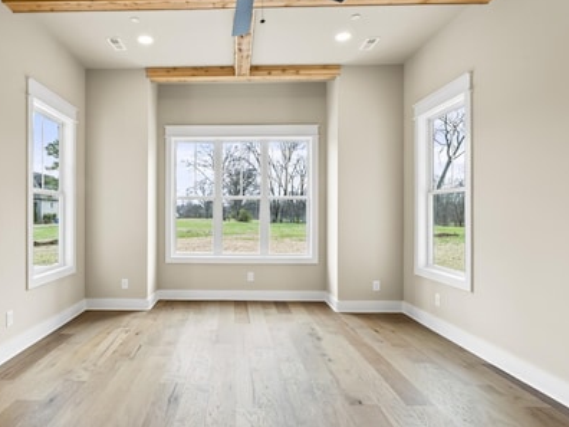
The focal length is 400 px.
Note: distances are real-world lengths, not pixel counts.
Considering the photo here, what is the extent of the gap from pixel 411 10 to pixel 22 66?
339cm

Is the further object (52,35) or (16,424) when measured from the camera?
(52,35)

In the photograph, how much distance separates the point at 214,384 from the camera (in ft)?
8.83

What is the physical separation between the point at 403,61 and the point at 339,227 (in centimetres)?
208

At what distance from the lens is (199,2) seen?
3.01 meters

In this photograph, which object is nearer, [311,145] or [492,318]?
[492,318]

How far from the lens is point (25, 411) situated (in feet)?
7.13

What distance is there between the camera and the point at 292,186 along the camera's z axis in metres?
5.52

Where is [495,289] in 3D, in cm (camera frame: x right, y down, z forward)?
(159, 58, 335)

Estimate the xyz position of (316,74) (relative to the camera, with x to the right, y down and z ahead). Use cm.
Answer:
(36, -167, 483)

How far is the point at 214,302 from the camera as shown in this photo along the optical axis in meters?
5.07

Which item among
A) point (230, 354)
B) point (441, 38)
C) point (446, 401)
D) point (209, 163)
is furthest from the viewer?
point (209, 163)

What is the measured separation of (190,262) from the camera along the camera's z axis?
17.1ft

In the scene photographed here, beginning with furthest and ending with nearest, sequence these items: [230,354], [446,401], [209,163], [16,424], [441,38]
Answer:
1. [209,163]
2. [441,38]
3. [230,354]
4. [446,401]
5. [16,424]

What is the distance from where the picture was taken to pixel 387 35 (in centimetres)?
408

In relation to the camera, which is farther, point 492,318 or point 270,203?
point 270,203

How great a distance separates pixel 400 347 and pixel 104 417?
2515 millimetres

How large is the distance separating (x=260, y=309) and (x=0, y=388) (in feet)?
9.35

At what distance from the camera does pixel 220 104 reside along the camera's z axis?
522 centimetres

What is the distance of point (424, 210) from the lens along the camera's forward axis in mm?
4677

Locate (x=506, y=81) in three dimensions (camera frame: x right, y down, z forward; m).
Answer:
(1.62, -0.99, 3.20)

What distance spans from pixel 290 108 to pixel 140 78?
198 cm

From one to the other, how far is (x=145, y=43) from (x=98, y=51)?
0.58 metres
